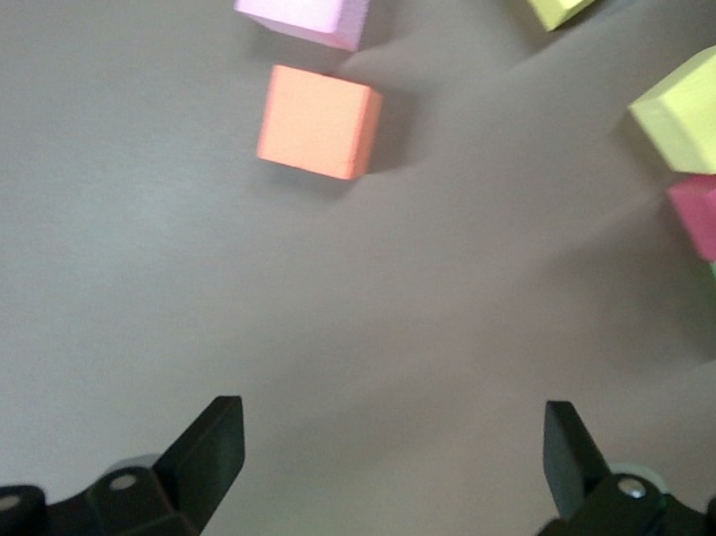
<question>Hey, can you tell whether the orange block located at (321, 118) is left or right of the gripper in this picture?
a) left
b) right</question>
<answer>a</answer>
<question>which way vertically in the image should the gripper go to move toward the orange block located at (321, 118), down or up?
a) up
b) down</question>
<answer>a</answer>
